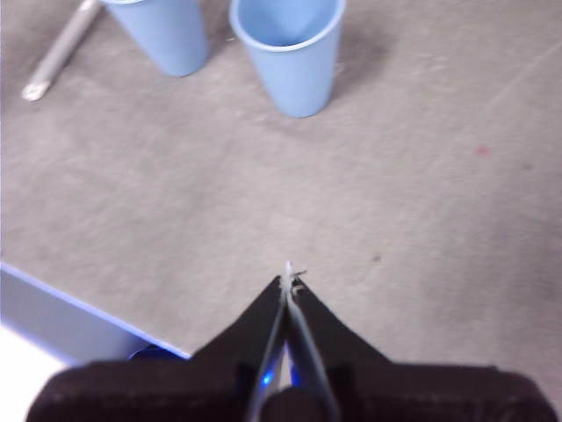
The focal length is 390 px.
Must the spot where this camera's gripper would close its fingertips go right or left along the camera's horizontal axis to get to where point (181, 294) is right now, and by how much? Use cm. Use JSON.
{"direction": "left", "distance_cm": 9.1}

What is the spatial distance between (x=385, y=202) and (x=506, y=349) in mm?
142

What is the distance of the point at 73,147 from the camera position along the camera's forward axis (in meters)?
0.406

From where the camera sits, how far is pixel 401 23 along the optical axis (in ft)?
1.324

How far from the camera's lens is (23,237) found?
377 millimetres

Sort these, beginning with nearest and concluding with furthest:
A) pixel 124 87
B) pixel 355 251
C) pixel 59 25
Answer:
pixel 355 251 → pixel 124 87 → pixel 59 25

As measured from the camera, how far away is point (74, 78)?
1.435 ft

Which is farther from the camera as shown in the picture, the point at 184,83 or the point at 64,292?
the point at 184,83

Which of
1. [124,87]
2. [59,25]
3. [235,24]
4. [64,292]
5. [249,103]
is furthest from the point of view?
[59,25]

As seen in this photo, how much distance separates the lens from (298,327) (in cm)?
10.1

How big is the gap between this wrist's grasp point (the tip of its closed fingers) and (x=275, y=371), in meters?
0.034

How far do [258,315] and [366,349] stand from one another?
29mm

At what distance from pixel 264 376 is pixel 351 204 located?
0.890 feet

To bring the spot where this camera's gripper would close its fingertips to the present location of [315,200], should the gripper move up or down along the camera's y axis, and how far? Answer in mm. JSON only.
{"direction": "up", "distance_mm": 34}

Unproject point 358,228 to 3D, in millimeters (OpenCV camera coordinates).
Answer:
(61, 16, 338)

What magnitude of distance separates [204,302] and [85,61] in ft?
1.016

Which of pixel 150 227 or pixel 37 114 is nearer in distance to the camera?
pixel 150 227

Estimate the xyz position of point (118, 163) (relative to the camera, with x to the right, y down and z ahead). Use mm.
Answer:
(-167, -46, 392)

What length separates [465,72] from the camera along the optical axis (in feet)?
1.228

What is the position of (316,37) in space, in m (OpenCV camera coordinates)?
(0.020, -0.120, 0.277)

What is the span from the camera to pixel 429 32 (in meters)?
0.395

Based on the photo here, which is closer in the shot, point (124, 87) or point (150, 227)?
point (150, 227)

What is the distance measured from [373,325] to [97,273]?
0.243m

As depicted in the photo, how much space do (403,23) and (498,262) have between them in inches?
9.92

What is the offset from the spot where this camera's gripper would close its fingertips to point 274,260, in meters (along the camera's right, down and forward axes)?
(-0.011, 0.018, 0.205)

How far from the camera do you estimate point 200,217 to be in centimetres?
36.1

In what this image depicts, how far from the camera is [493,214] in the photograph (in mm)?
326
